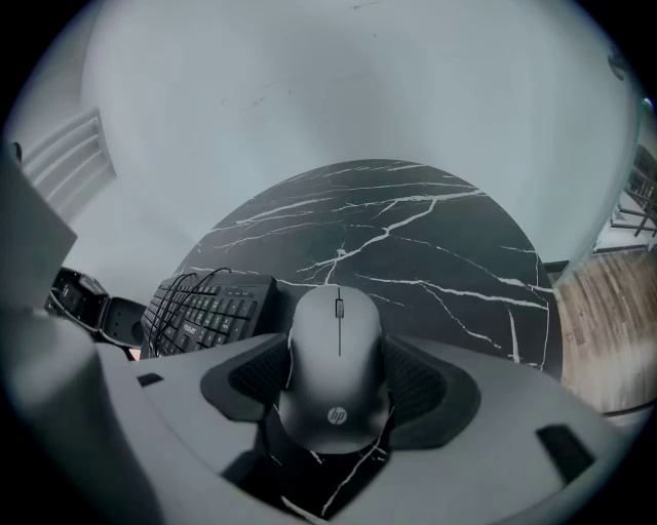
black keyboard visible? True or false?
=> true
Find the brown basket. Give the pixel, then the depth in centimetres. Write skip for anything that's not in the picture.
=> skip
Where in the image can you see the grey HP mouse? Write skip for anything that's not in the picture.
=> x=335, y=363
